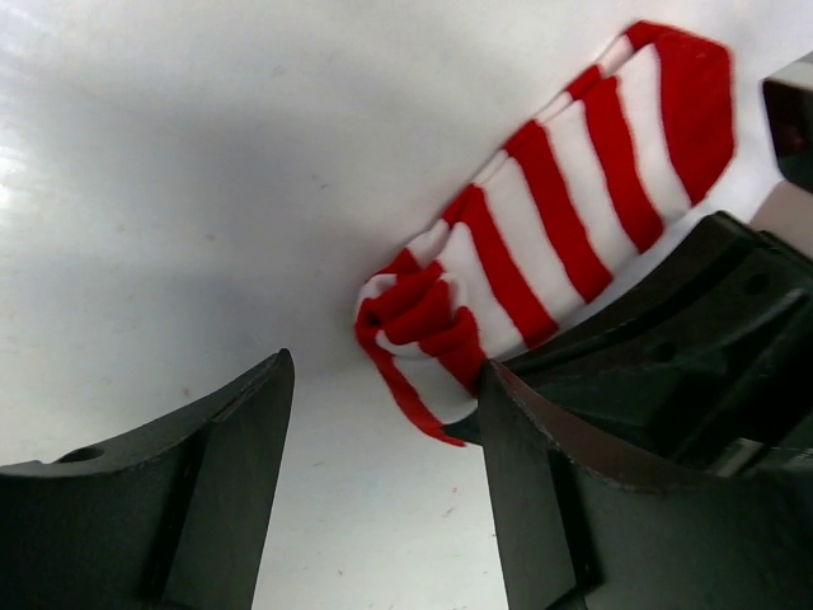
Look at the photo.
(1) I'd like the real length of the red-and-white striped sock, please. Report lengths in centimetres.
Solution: 17.4
